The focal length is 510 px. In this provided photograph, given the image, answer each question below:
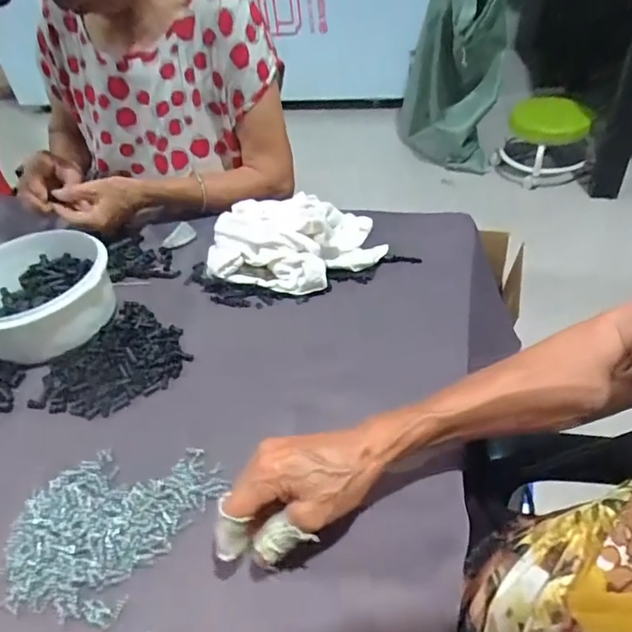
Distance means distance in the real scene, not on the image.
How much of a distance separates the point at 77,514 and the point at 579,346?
40.8 centimetres

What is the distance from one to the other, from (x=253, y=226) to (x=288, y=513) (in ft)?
1.19

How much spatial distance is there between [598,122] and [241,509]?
179.5 centimetres

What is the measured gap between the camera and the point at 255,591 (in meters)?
0.36

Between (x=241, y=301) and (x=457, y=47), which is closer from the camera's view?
(x=241, y=301)

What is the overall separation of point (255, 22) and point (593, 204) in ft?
4.73

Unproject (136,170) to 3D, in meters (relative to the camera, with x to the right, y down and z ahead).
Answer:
(-0.273, -0.222, 0.772)

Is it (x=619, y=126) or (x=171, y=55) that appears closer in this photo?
(x=171, y=55)

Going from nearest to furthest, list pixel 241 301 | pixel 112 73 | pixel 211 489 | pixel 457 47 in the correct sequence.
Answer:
pixel 211 489
pixel 241 301
pixel 112 73
pixel 457 47

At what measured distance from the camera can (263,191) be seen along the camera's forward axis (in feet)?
2.51

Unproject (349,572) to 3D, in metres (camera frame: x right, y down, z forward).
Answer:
(0.024, 0.183, 0.367)

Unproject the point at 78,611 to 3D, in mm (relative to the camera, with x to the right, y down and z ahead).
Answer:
(-167, 207, 363)

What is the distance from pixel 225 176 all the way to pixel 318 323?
12.17 inches

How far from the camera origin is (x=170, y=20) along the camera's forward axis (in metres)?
0.67

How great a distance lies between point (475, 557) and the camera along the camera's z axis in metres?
0.39

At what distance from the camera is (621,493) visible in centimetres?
31.1

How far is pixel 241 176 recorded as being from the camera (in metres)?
0.74

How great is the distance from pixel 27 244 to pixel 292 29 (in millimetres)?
1807

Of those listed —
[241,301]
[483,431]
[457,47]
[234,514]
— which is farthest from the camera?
[457,47]

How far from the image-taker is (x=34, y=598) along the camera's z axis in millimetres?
371

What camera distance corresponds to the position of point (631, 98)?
1.60 metres

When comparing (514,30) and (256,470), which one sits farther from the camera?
(514,30)

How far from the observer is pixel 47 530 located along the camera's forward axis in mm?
403
